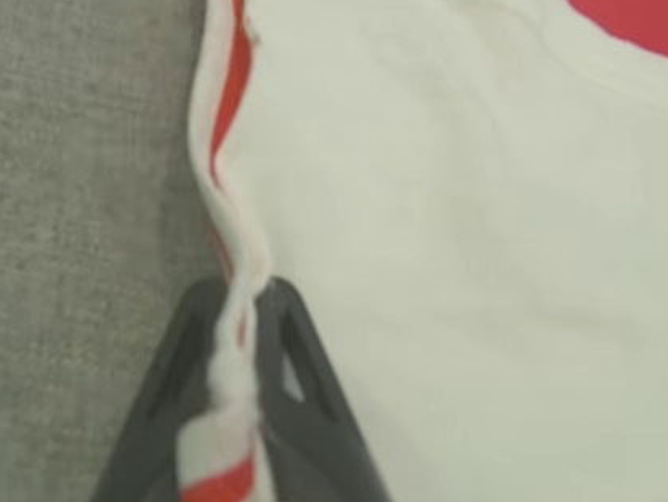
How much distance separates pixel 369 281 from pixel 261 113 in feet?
0.10

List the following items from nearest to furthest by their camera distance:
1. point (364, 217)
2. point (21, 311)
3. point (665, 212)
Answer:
point (21, 311)
point (364, 217)
point (665, 212)

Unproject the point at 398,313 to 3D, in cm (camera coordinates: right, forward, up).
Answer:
(0.8, 10.9, -0.8)

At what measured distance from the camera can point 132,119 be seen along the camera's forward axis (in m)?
0.12

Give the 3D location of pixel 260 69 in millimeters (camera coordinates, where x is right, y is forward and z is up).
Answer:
(-12, 126, 29)

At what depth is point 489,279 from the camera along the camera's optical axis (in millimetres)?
117

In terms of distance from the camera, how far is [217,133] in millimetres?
115

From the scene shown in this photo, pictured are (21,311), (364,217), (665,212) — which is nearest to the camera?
(21,311)

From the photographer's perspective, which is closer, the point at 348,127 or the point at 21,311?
the point at 21,311

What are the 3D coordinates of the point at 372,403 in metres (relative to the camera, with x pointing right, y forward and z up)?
(0.005, 0.100, -0.019)

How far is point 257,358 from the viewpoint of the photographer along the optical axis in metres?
0.09

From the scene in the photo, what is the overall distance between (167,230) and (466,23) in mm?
75

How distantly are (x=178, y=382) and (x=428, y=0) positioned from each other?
0.10 meters

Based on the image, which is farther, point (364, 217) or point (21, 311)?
point (364, 217)

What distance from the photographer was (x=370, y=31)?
0.460ft

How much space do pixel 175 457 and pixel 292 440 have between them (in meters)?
0.01

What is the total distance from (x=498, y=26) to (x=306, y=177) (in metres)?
0.06

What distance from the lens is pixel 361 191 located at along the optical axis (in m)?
0.12

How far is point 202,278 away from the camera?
10.7 cm

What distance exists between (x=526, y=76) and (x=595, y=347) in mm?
55

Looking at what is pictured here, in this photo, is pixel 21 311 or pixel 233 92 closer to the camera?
pixel 21 311

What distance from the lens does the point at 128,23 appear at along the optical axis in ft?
0.42

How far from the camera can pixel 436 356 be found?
107mm
